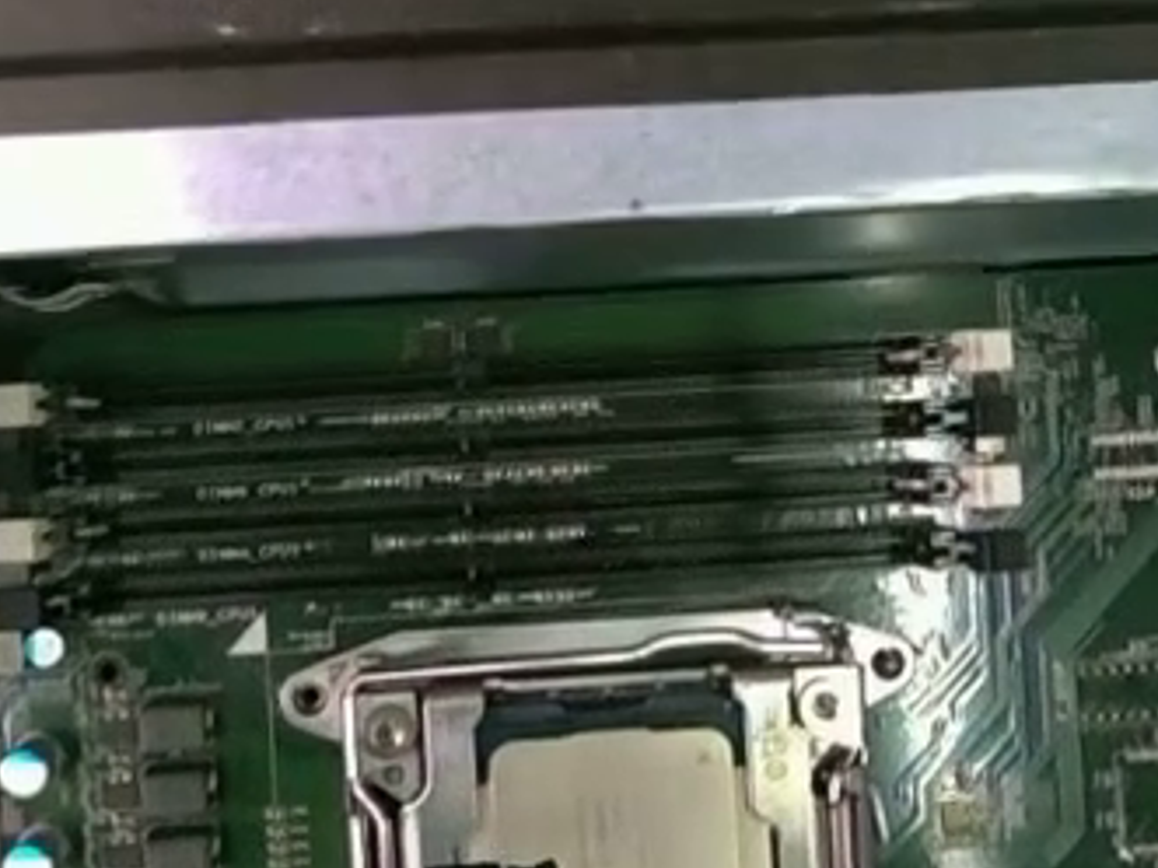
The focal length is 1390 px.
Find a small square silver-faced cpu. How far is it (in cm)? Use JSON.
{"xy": [676, 757], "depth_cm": 21.7}
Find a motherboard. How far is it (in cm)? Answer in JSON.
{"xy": [949, 659], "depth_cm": 22.6}
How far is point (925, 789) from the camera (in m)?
0.225
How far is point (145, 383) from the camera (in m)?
0.223
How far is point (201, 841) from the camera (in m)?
0.218
